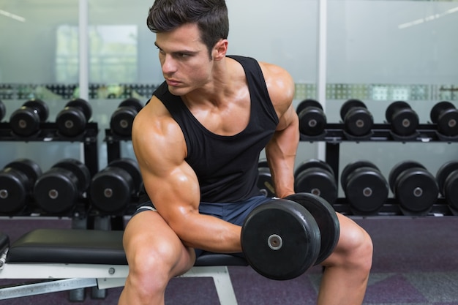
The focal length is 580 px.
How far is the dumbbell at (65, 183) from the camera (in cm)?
283.0
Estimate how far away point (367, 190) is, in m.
2.94
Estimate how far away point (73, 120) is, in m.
3.34
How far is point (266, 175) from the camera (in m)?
2.96
